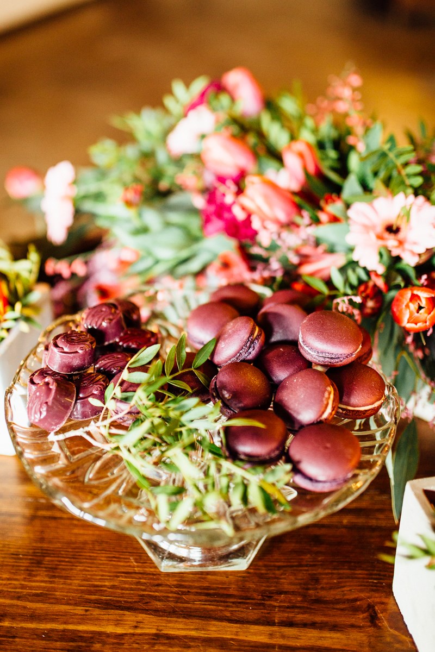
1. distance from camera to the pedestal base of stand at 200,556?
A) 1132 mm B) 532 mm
B) 532 mm
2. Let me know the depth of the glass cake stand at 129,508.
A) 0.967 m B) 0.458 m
B) 0.458 m
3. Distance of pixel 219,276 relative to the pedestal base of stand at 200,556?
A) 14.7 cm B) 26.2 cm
B) 26.2 cm
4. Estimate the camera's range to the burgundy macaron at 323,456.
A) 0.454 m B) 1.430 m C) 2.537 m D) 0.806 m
A) 0.454 m
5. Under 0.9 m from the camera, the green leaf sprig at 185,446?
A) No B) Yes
B) Yes
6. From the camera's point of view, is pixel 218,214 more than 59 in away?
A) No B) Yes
A) No
